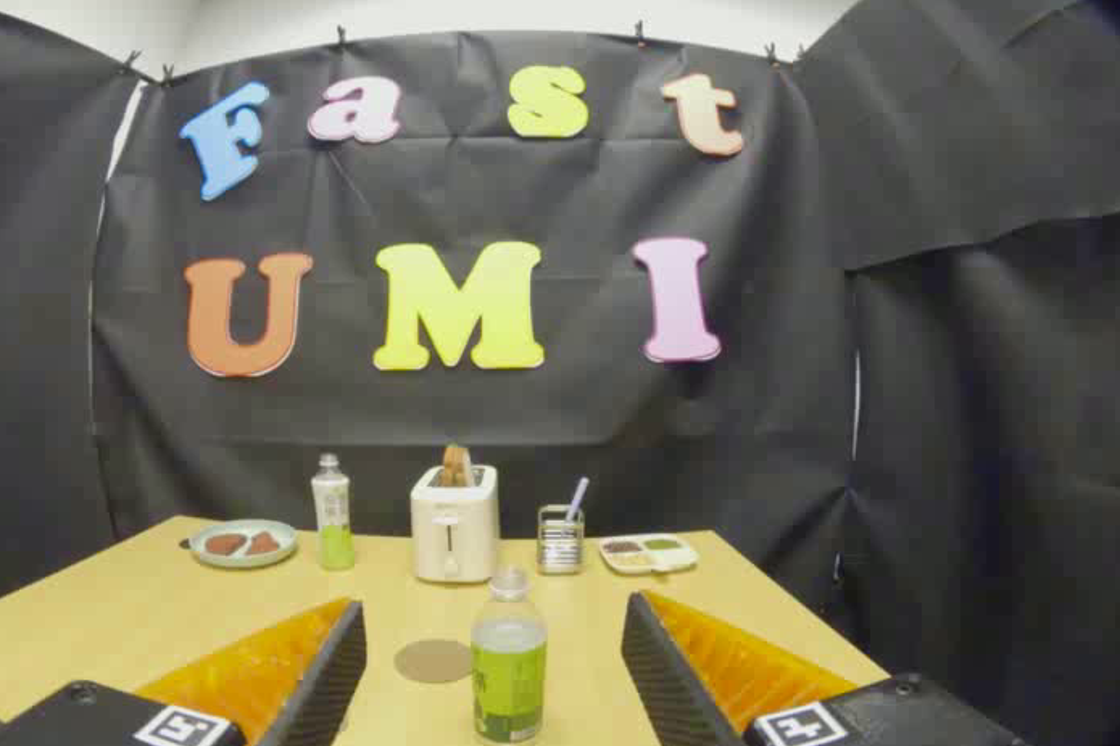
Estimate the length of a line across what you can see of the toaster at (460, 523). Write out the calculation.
Physical size ≈ 12.5 cm
Edges: (411, 523), (498, 523)
Size in the image = 498 - 411 = 87 px
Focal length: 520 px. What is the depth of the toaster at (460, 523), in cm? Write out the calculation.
Depth = focal length * physical size / size in the image = 520 * 12.5 / 87 = 74.7 cm
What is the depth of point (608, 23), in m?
1.020
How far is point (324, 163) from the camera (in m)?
1.024
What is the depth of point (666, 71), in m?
1.020
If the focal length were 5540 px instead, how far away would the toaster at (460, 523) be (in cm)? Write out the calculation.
Depth = focal length * physical size / size in the image = 5540 * 12.5 / 87 = 796.0 cm
